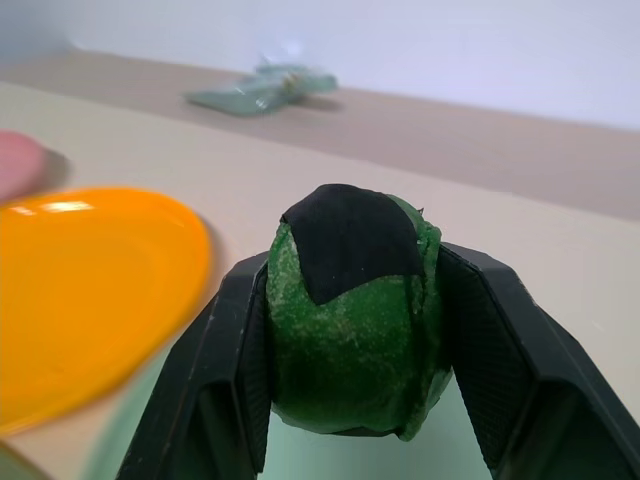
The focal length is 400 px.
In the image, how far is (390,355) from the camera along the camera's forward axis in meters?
0.072

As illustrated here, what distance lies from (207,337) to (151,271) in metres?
0.214

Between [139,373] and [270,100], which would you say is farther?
[270,100]

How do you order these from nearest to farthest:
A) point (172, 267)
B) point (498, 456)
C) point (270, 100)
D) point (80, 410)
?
point (498, 456) → point (80, 410) → point (172, 267) → point (270, 100)

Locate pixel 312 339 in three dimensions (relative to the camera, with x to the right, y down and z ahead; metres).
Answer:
(-0.001, 0.018, 0.071)

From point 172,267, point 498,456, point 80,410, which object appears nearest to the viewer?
point 498,456

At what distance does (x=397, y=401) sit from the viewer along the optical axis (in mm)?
74

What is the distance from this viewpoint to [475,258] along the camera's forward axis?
0.080 meters

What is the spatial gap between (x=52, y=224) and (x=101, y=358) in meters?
0.146

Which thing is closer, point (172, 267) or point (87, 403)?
point (87, 403)

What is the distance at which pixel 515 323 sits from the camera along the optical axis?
0.063 metres

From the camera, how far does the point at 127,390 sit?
7.61 inches

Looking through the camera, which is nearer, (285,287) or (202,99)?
(285,287)

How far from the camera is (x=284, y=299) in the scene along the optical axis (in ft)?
0.243

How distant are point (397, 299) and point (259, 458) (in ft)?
0.123

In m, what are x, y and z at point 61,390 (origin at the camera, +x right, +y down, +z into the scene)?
(-0.121, 0.072, 0.187)

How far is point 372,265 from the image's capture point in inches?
2.95

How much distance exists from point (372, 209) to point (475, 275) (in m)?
0.024

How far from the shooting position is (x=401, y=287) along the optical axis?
75 millimetres

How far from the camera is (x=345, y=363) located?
7.1 centimetres

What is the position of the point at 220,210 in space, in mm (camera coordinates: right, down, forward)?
(-76, -22, 314)
